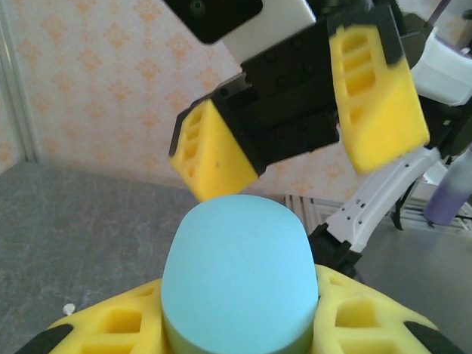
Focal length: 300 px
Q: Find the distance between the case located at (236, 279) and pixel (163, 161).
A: 77.6 centimeters
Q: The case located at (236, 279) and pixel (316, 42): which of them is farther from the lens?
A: pixel (316, 42)
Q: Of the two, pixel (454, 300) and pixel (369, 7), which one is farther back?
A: pixel (454, 300)
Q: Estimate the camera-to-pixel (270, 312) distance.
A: 6.3 centimeters
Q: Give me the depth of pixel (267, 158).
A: 20.3 centimeters
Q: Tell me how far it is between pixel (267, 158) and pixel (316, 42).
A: 7.8 centimeters
